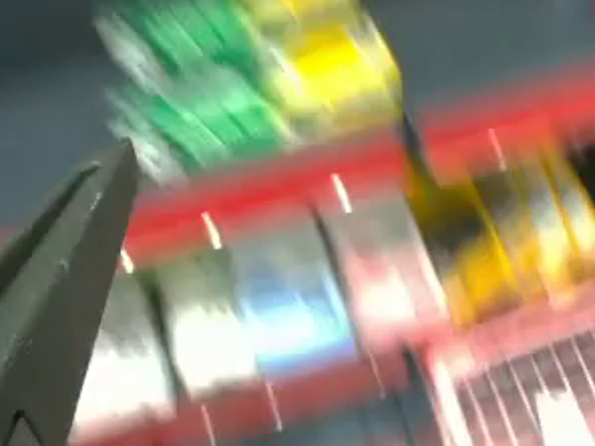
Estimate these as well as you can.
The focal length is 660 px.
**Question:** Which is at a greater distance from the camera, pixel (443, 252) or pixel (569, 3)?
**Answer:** Pixel (443, 252).

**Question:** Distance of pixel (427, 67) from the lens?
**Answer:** 509 mm.

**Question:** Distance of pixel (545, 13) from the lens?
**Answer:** 527 mm.

